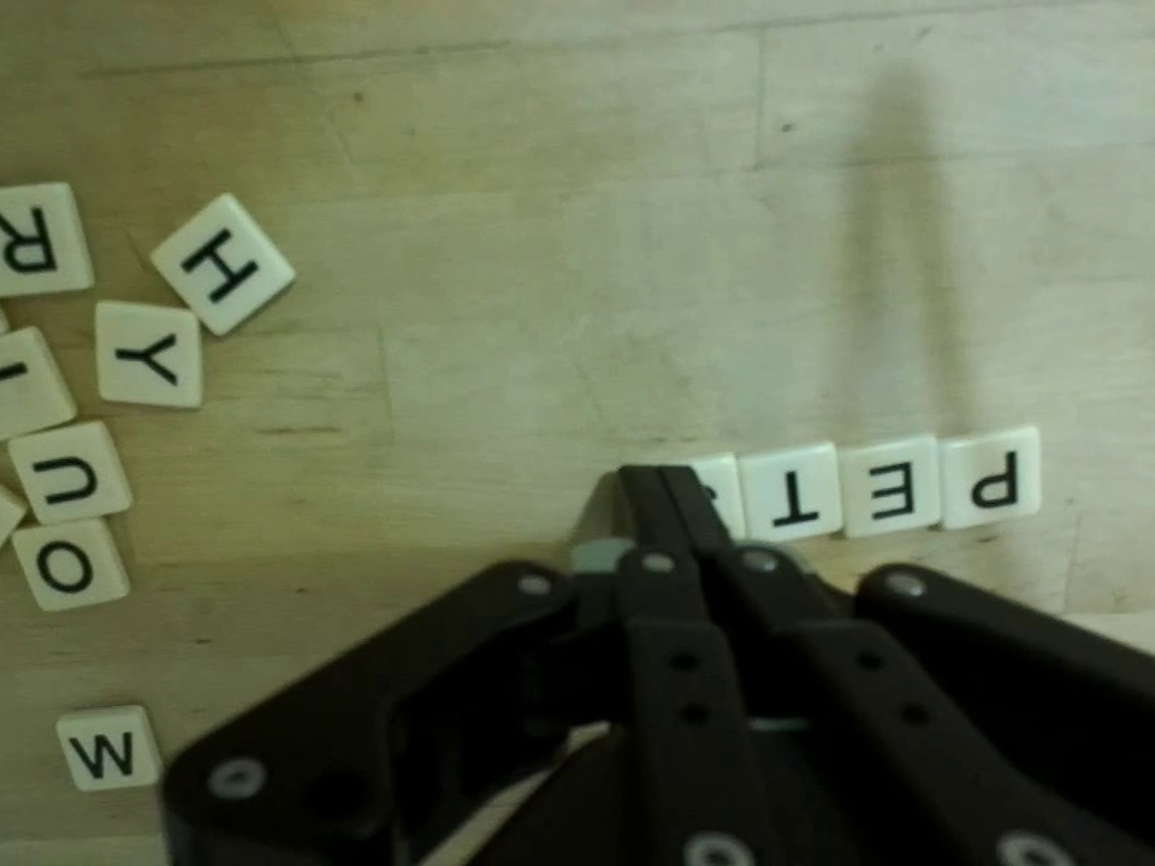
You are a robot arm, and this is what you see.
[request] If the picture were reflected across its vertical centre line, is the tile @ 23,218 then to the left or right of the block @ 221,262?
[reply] right
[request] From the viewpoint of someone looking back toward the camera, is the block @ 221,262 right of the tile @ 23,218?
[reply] no
